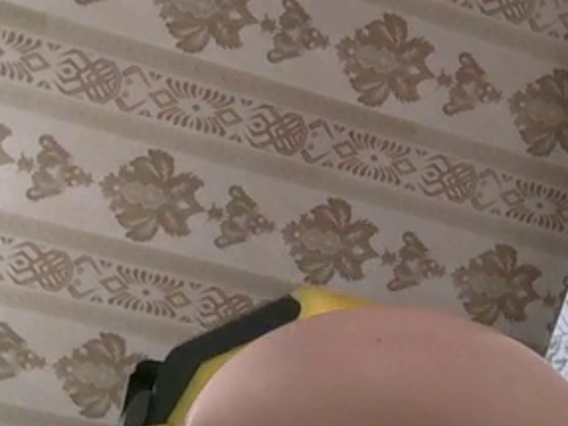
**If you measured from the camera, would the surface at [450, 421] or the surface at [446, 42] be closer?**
The surface at [450, 421].

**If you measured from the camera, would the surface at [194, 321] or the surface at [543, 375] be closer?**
The surface at [543, 375].

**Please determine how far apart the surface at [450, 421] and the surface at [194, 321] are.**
Approximately 0.532m.

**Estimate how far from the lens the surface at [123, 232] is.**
Approximately 0.580m.

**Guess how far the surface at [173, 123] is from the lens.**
Approximately 0.564m.

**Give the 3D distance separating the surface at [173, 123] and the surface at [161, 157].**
Approximately 0.026m.

